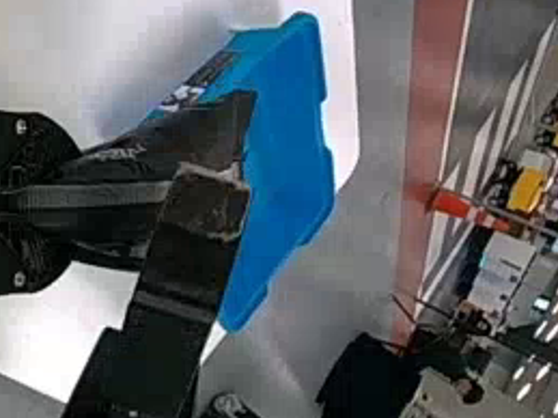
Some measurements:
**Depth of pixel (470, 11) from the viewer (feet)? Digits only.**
11.7

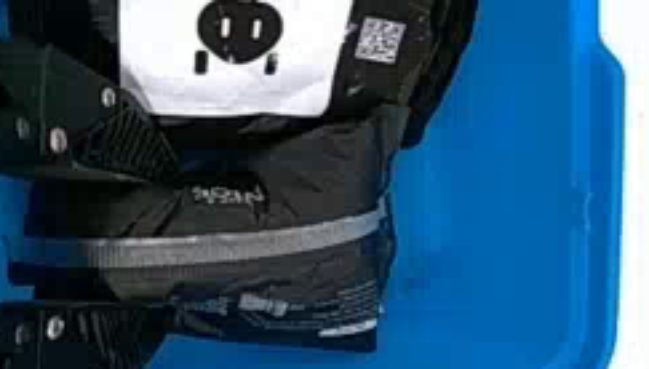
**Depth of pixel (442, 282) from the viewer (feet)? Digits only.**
0.8

